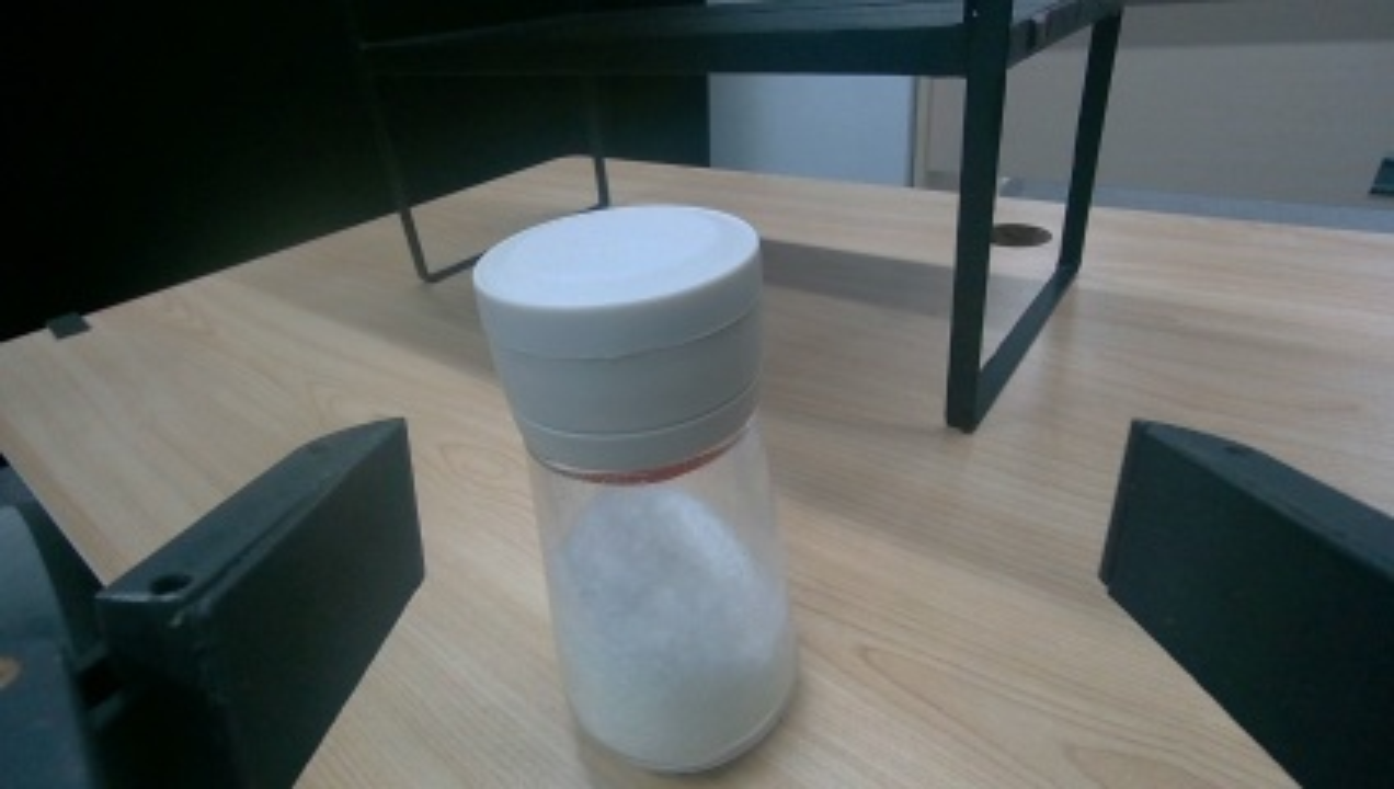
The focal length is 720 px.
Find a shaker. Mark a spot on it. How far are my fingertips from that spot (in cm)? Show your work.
Where the fingertips would meet: at (752, 436), depth ≈ 11.2 cm
Shaker: at (649, 494), depth ≈ 14.8 cm
Ahead = object depth - fingertip depth = 14.8 - 11.2 = 3.6 cm
Right of the fingertips ≈ -1.8 cm
Down from the fingertips ≈ 1.4 cm
Straight-line distance = sqrt(ahead^2 + right^2 + down^2) = sqrt(3.6^2 + (-1.8)^2 + 1.4^2) = 4.3 cm
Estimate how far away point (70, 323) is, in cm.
54.1
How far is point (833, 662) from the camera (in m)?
0.220
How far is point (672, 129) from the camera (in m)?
1.330
